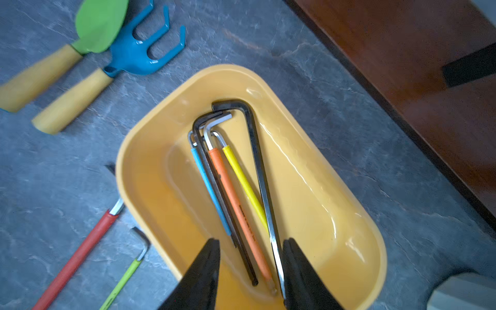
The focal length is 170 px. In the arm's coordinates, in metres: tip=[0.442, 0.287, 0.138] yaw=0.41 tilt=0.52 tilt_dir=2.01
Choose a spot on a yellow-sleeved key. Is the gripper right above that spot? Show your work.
Yellow-sleeved key: pixel (243, 182)
Spot straight below the gripper: (250, 202)
Gap right in the picture: about -0.009 m
Gap up in the picture: about 0.024 m
Picture right, in the arm's axes = (cos(yaw), sin(yaw)) = (cos(0.41), sin(0.41)) = (0.917, 0.399)
Picture up, in the arm's axes = (-sin(yaw), cos(yaw)) = (-0.399, 0.917)
Move = gap right * picture right + gap up * picture up = -0.009 * (0.917, 0.399) + 0.024 * (-0.399, 0.917) = (-0.018, 0.018) m
Target = tip + move = (0.442, 0.287) + (-0.018, 0.018) = (0.424, 0.305) m
Length of the move = sqrt((-0.018)^2 + 0.018^2) = 0.025 m
Lined up (within 0.02 m)? 0.025 >= 0.02, so no
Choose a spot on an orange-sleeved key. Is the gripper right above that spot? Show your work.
Orange-sleeved key: pixel (228, 185)
Spot straight below the gripper: (250, 202)
Gap right in the picture: about -0.026 m
Gap up in the picture: about 0.020 m
Picture right, in the arm's axes = (cos(yaw), sin(yaw)) = (cos(0.41), sin(0.41)) = (0.917, 0.399)
Picture up, in the arm's axes = (-sin(yaw), cos(yaw)) = (-0.399, 0.917)
Move = gap right * picture right + gap up * picture up = -0.026 * (0.917, 0.399) + 0.020 * (-0.399, 0.917) = (-0.032, 0.008) m
Target = tip + move = (0.442, 0.287) + (-0.032, 0.008) = (0.410, 0.295) m
Length of the move = sqrt((-0.032)^2 + 0.008^2) = 0.033 m
Lined up (within 0.02 m)? 0.033 >= 0.02, so no
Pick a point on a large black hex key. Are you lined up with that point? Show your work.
Large black hex key: pixel (259, 171)
Spot straight below the gripper: (250, 202)
Gap right in the picture: about 0.010 m
Gap up in the picture: about 0.036 m
Picture right, in the arm's axes = (cos(yaw), sin(yaw)) = (cos(0.41), sin(0.41)) = (0.917, 0.399)
Picture up, in the arm's axes = (-sin(yaw), cos(yaw)) = (-0.399, 0.917)
Move = gap right * picture right + gap up * picture up = 0.010 * (0.917, 0.399) + 0.036 * (-0.399, 0.917) = (-0.005, 0.037) m
Target = tip + move = (0.442, 0.287) + (-0.005, 0.037) = (0.437, 0.324) m
Length of the move = sqrt((-0.005)^2 + 0.037^2) = 0.037 m
Lined up (within 0.02 m)? 0.037 >= 0.02, so no
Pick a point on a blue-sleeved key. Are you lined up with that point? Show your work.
Blue-sleeved key: pixel (209, 188)
Spot straight below the gripper: (250, 202)
Gap right in the picture: about -0.051 m
Gap up in the picture: about 0.017 m
Picture right, in the arm's axes = (cos(yaw), sin(yaw)) = (cos(0.41), sin(0.41)) = (0.917, 0.399)
Picture up, in the arm's axes = (-sin(yaw), cos(yaw)) = (-0.399, 0.917)
Move = gap right * picture right + gap up * picture up = -0.051 * (0.917, 0.399) + 0.017 * (-0.399, 0.917) = (-0.054, -0.005) m
Target = tip + move = (0.442, 0.287) + (-0.054, -0.005) = (0.388, 0.282) m
Length of the move = sqrt((-0.054)^2 + (-0.005)^2) = 0.054 m
Lined up (within 0.02 m)? 0.054 >= 0.02, so no
